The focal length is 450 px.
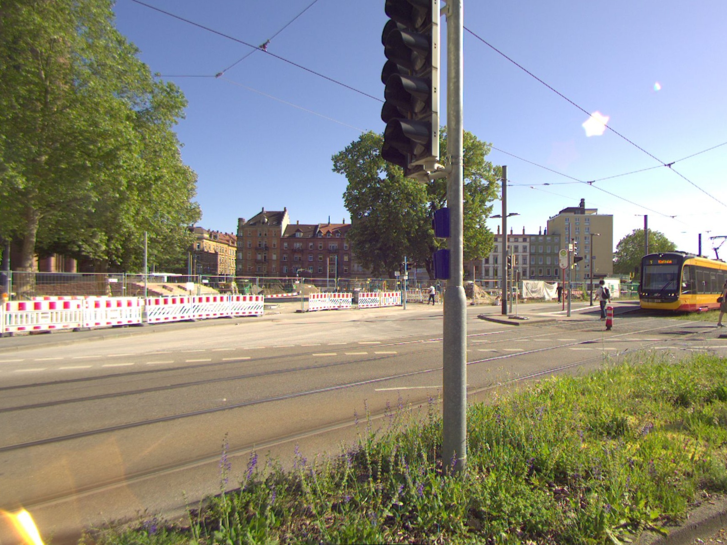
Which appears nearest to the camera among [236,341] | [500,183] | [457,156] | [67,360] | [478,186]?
[457,156]

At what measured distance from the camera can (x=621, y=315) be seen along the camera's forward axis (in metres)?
20.8

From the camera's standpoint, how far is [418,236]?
52707 mm

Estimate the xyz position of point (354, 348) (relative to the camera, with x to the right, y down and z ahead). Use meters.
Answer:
(-0.19, 1.63, 10.05)

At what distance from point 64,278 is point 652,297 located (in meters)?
65.1

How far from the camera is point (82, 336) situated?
13.0m

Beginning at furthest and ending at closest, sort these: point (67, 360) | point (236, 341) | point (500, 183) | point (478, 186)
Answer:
point (478, 186), point (500, 183), point (236, 341), point (67, 360)

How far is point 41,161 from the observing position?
2740cm

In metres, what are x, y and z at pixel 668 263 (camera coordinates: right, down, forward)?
(16.98, -0.50, 23.93)

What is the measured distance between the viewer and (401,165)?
3234 mm

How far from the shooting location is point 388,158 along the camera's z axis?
3215 mm

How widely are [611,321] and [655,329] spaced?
10.3 feet

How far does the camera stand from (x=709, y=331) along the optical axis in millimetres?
13776

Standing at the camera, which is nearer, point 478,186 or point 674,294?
point 674,294

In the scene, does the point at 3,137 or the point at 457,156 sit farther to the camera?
the point at 3,137

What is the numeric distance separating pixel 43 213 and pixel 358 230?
101 feet

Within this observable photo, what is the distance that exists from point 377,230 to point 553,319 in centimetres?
3655

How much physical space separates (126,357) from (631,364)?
9319 millimetres

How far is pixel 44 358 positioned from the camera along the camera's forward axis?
30.6ft

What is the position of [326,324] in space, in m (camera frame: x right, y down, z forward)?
(-1.36, 1.83, 16.66)

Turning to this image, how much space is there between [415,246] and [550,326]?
3752 centimetres

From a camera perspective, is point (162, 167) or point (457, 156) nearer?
point (457, 156)

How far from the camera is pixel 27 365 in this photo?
8.35m
